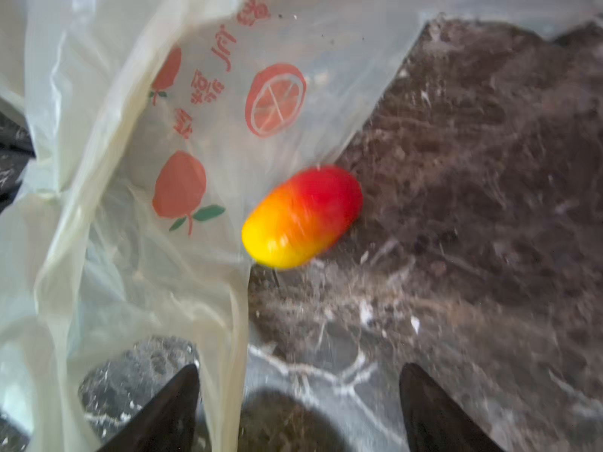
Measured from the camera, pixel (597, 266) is 14.5cm away.
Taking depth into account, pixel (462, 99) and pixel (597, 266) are 12.0cm apart.
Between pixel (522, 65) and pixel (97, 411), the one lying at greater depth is pixel (97, 411).
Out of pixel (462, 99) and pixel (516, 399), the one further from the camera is pixel (462, 99).
